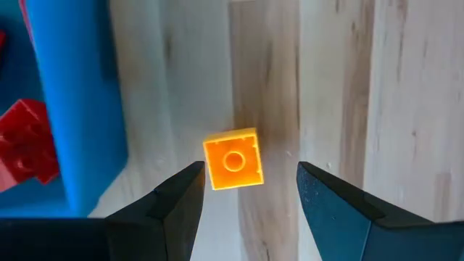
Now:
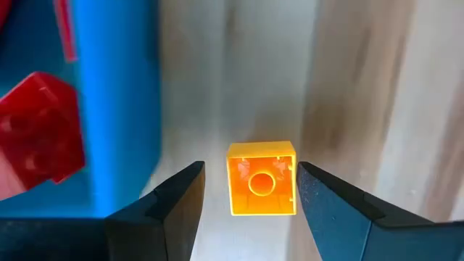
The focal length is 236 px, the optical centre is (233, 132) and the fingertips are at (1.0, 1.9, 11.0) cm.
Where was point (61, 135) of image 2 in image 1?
[43, 143]
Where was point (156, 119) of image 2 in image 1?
[120, 127]
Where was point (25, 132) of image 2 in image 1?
[14, 141]
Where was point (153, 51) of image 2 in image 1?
[111, 73]
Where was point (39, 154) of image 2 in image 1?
[25, 158]
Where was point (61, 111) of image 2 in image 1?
[42, 126]
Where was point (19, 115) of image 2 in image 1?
[10, 130]
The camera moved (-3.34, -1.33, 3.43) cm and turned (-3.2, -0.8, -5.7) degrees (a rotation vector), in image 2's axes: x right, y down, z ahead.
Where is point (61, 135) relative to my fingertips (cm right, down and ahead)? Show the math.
Match in image 1: (43, 143)
Lens distortion: small
With the camera's turn undone = (43, 143) rotated by (3.2, 0.8, 5.7) degrees = (49, 111)
Disparity in y = 111 − 135 = -24 px
Pixels from centre = 111 − 132 = -21 px
Depth = (focal length × move down − pixels from centre × move ahead) ÷ disparity = (236 × (-1.33) − (-21) × 3.43) ÷ (-24) = (-313.88 − (-72.03)) ÷ (-24) = -241.85 ÷ (-24) = 10.1 cm
Right of the camera = (x − centre x) × depth ÷ focal length = (61 − 233) × 10.1 ÷ 236 = -7.4 cm
Down from the camera = (y − centre y) × depth ÷ focal length = (135 − 132) × 10.1 ÷ 236 = 0.1 cm
From the fingertips = (right, down, depth) − fingertips = (-7.4, 0.1, 10.1) − (1.0, 1.9, 11.0) = (-8.4, -1.8, -0.9) cm
If I closed now, would that point be between the fingertips? no
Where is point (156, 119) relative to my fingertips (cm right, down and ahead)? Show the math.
Match in image 1: (120, 127)
Lens distortion: small
With the camera's turn undone = (120, 127) rotated by (3.2, 0.8, 5.7) degrees = (125, 103)
Disparity in x = 125 − 156 = -31 px
Pixels from centre = 125 − 233 = -108 px
Depth = (focal length × move right − pixels from centre × move ahead) ÷ disparity = (236 × (-3.34) − (-108) × 3.43) ÷ (-31) = (-788.24 − (-370.44)) ÷ (-31) = -417.8 ÷ (-31) = 13.5 cm
Right of the camera = (x − centre x) × depth ÷ focal length = (156 − 233) × 13.5 ÷ 236 = -4.4 cm
Down from the camera = (y − centre y) × depth ÷ focal length = (119 − 132) × 13.5 ÷ 236 = -0.7 cm
From the fingertips = (right, down, depth) − fingertips = (-4.4, -0.7, 13.5) − (1.0, 1.9, 11.0) = (-5.4, -2.6, 2.5) cm
If I closed now, would that point be between the fingertips? no
